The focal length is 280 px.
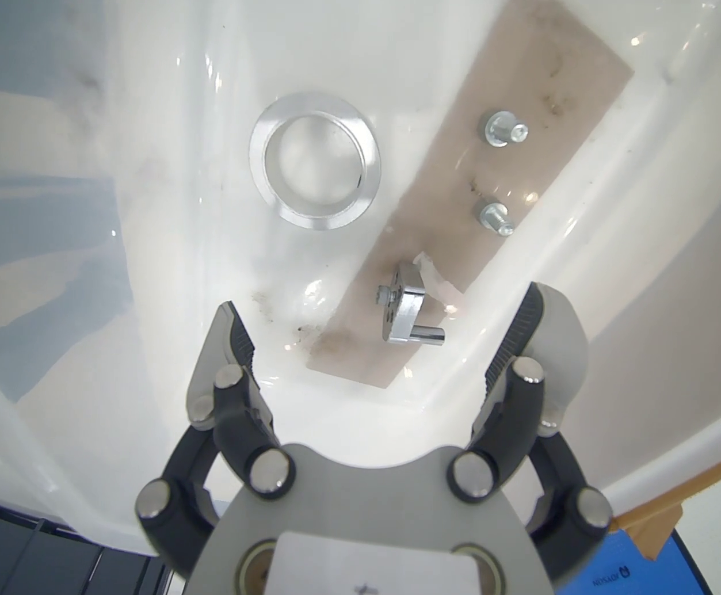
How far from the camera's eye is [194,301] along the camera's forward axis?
0.508 ft

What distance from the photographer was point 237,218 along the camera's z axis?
0.414ft

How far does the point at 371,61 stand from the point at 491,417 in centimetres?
12.2

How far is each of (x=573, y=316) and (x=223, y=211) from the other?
14.4 cm

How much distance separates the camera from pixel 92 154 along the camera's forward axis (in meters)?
0.106

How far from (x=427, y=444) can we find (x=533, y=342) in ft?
0.761

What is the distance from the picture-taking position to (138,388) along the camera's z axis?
0.661ft

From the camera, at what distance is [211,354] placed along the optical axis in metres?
0.095

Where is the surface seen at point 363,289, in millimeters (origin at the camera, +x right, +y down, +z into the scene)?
(4, -4, 153)

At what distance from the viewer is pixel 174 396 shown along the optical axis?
0.210 m

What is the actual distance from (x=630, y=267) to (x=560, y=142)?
9.7 centimetres

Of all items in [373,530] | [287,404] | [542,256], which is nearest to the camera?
[373,530]

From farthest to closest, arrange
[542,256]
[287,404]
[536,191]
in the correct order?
1. [287,404]
2. [542,256]
3. [536,191]

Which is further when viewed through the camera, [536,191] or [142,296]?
[142,296]

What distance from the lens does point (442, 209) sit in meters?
0.126

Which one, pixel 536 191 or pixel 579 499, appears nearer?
pixel 579 499

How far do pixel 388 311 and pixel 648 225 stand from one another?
0.479ft

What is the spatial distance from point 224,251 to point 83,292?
9.2 cm

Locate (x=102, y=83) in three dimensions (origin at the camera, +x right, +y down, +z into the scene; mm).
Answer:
(-97, -80, 91)

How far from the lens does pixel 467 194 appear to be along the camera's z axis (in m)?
0.122

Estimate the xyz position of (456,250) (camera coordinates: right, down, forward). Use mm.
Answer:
(51, -24, 139)

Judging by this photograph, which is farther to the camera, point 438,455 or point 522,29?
point 522,29

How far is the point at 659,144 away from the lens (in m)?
0.108
